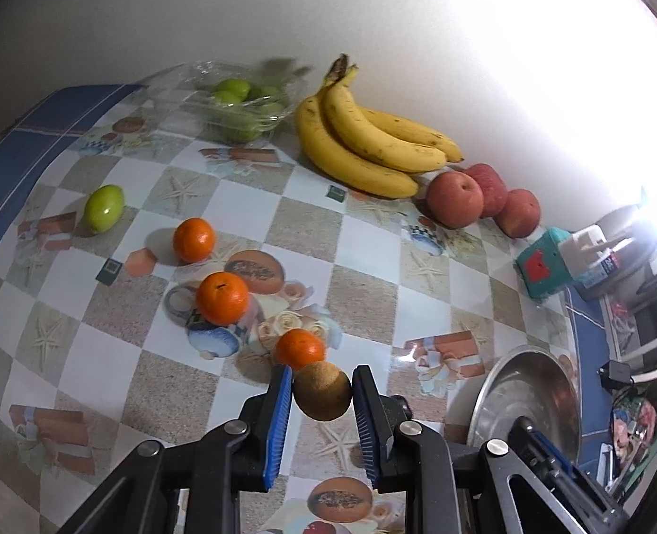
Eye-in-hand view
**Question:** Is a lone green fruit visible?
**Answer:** Yes.

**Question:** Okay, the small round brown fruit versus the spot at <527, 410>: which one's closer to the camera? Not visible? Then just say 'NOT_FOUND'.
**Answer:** The small round brown fruit.

